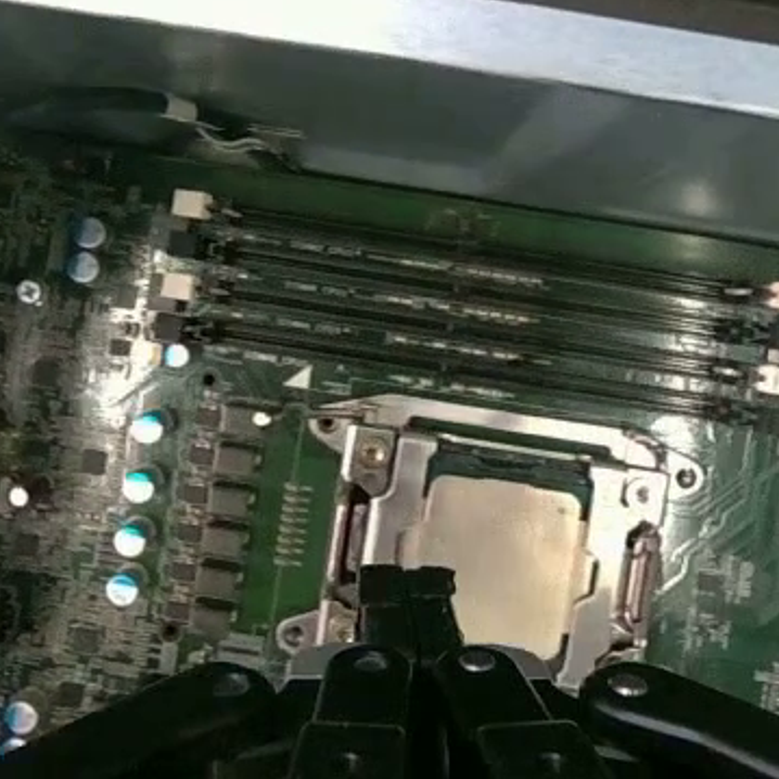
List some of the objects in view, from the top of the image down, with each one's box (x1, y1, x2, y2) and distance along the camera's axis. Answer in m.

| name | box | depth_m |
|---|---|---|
| silver cylindrical capacitor | [74, 215, 108, 252] | 0.218 |
| black RAM slot | [226, 243, 731, 339] | 0.221 |
| silver cylindrical capacitor | [65, 252, 100, 284] | 0.217 |
| silver cylindrical capacitor | [128, 408, 176, 447] | 0.215 |
| silver cylindrical capacitor | [122, 467, 163, 506] | 0.215 |
| silver cylindrical capacitor | [113, 516, 156, 560] | 0.214 |
| silver cylindrical capacitor | [104, 564, 148, 610] | 0.214 |
| silver cylindrical capacitor | [2, 690, 41, 738] | 0.216 |

